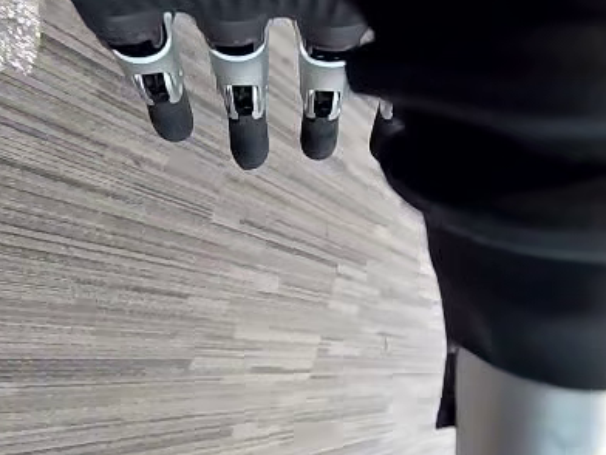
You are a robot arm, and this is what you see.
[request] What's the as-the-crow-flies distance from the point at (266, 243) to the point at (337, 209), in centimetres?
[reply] Approx. 25.0 cm
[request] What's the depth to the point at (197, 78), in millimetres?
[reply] Approx. 745 mm
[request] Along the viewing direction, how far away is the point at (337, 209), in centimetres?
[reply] Approx. 112.4 cm
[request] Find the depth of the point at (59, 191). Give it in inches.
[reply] Approx. 24.2 in
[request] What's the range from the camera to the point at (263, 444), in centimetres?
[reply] Approx. 104.5 cm
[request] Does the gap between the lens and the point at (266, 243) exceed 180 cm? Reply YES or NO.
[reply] NO
